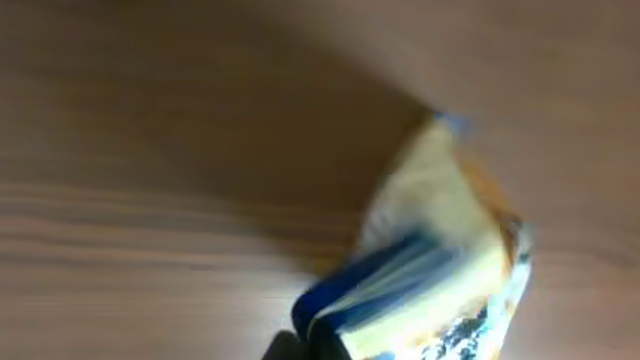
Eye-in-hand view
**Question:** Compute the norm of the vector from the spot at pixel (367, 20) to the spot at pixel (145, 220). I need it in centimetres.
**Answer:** Straight line: 14.8 cm.

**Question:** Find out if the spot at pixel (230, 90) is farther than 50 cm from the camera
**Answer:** No.

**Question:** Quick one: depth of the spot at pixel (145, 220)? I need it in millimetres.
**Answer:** Around 229 mm.

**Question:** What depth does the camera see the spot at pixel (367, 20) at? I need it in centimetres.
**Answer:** 24.6 cm, roughly.

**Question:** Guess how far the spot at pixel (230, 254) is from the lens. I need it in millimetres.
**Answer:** The spot at pixel (230, 254) sits about 247 mm away.

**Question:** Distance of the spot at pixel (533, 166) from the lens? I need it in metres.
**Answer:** Approximately 0.301 m.

